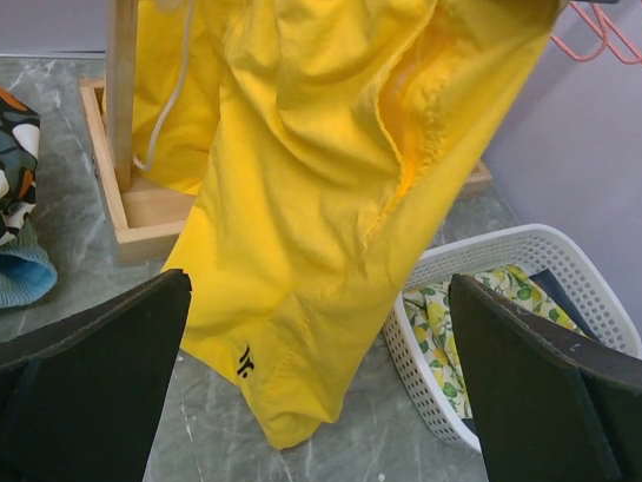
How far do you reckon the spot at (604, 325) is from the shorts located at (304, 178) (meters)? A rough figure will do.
It comes to 0.53 meters.
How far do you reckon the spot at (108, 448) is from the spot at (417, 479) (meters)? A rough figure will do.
It comes to 0.47 meters.
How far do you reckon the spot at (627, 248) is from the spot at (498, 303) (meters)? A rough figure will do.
It comes to 0.70 meters.
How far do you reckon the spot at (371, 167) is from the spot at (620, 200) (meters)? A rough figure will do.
It comes to 0.57 meters.
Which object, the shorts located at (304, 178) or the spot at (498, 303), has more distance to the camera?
Farther: the shorts located at (304, 178)
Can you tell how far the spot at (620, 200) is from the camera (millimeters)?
It's about 672 millimeters away.
